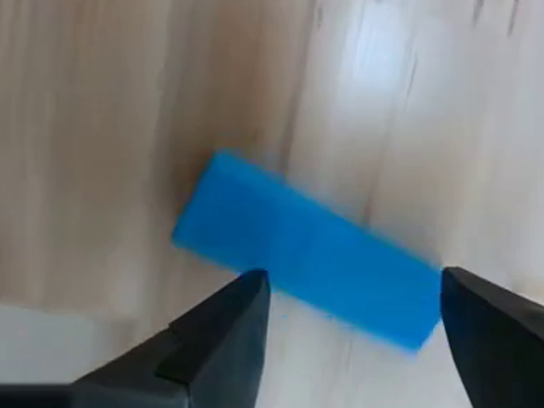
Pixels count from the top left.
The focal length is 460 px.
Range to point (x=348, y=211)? 13.3 centimeters.
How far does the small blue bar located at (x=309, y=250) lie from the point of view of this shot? 12.2 centimeters.
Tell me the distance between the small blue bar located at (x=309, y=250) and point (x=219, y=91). 4.9 centimeters.
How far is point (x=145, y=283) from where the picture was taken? 13.5 centimeters.
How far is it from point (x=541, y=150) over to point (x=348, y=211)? 6.3 centimeters.
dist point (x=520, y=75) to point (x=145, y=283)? 12.5 centimeters.
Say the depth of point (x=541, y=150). 13.2 centimeters.
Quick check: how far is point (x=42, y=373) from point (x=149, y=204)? 6.1 centimeters.
